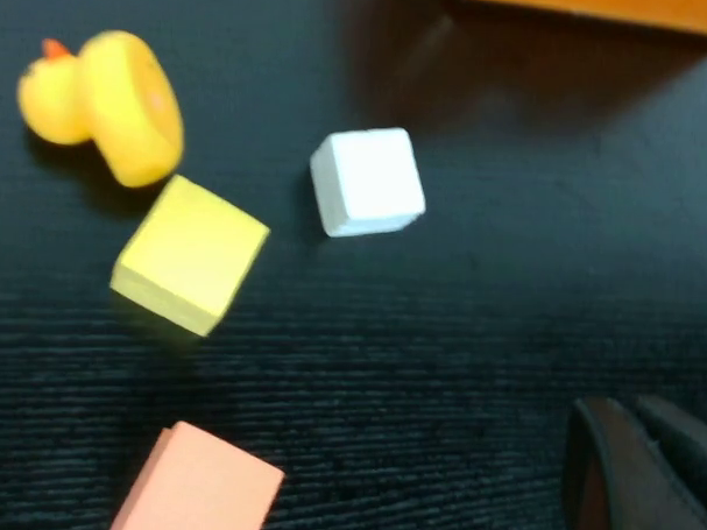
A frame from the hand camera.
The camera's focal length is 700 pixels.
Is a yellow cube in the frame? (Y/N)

Y

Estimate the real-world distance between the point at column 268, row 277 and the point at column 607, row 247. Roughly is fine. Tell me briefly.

Approximately 17 cm.

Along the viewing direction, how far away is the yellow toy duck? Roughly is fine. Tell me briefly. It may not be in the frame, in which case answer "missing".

About 23 cm.

